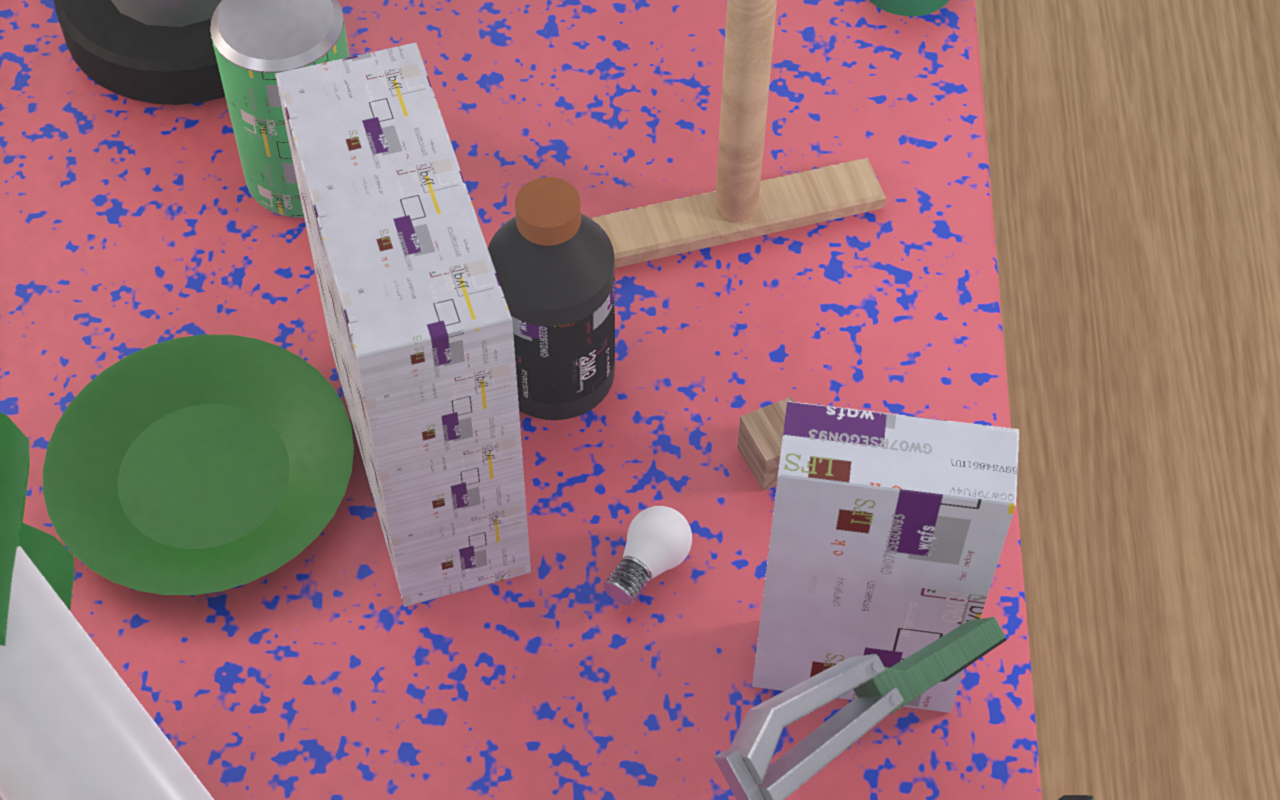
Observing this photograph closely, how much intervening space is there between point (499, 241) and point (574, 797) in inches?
10.22

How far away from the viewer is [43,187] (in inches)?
43.53

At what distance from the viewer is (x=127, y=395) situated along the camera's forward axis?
3.331 feet

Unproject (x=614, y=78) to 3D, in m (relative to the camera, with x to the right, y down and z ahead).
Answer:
(-0.015, -0.183, 1.154)

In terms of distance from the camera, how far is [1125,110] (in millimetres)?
2252

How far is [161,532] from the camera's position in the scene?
0.981m

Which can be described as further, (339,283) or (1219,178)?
(1219,178)

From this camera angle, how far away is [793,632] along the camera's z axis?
89.2 cm

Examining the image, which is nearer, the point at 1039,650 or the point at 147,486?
the point at 147,486

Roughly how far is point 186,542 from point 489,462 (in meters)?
0.185

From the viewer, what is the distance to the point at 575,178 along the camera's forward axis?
1.112 metres

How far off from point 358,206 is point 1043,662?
119.2cm

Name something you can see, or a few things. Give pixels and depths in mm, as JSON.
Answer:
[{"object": "bulb", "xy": [649, 551], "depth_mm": 953}]

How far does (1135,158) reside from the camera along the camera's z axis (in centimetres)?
221.4

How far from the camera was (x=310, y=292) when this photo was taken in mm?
1067

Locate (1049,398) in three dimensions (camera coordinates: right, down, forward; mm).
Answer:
(411, -2, 2036)

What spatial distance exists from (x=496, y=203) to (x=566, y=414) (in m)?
0.146

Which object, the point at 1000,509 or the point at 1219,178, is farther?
the point at 1219,178
